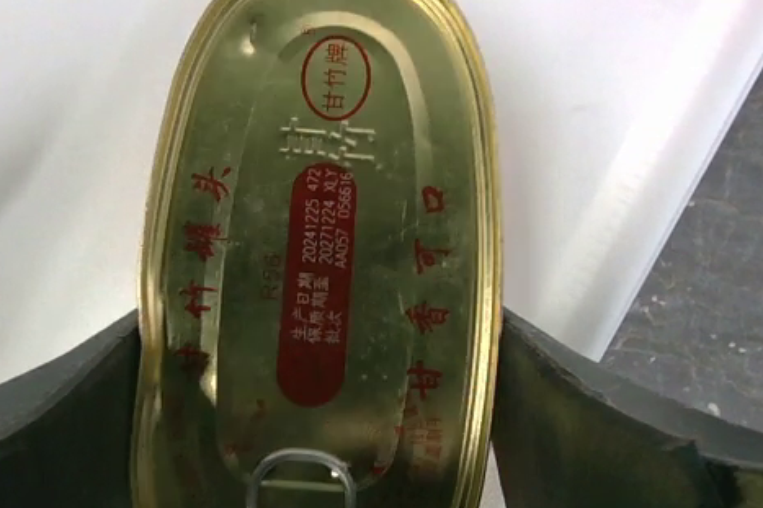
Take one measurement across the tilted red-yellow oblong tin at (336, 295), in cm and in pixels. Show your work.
Physical size: about 7.1 cm
Opposite edges: (140, 287), (499, 302)
Apparent size = sqrt((499 - 140)^2 + (302 - 287)^2) = 359 px
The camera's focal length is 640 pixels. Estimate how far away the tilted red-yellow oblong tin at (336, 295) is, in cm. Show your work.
Depth = focal length * physical size / apparent size = 640 * 7.1 / 359 = 12.7 cm
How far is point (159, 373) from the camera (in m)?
0.124
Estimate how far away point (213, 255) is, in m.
0.131
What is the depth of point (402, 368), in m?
0.125
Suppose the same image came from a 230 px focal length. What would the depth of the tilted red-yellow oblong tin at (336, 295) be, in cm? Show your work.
Depth = focal length * physical size / apparent size = 230 * 7.1 / 359 = 4.5 cm
